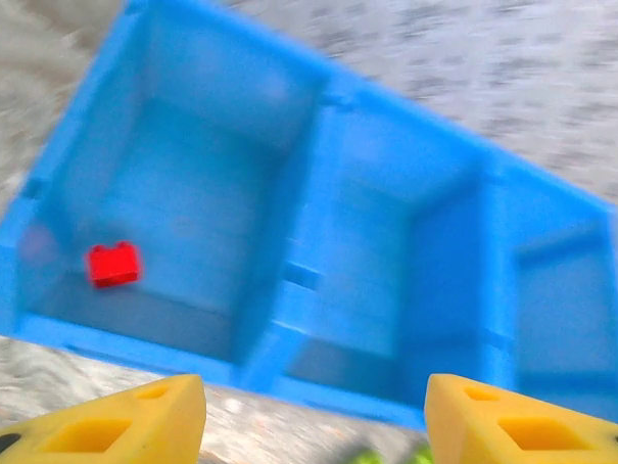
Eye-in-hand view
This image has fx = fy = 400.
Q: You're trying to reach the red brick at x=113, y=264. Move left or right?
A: left
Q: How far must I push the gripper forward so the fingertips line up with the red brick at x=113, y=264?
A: around 16.9 cm
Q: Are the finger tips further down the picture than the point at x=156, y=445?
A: no
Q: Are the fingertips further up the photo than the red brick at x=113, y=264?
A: no
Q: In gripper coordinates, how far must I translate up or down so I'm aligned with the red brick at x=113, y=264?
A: 5.6 cm down
